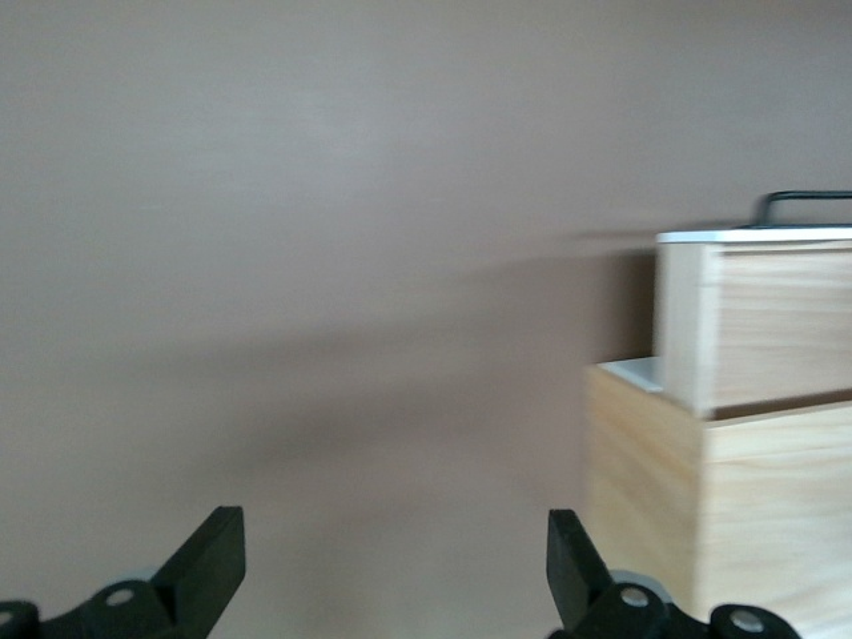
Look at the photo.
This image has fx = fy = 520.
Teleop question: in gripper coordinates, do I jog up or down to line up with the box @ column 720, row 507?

down

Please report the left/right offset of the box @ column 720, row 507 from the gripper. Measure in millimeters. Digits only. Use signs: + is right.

+264

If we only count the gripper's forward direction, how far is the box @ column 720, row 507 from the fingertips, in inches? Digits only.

10.8

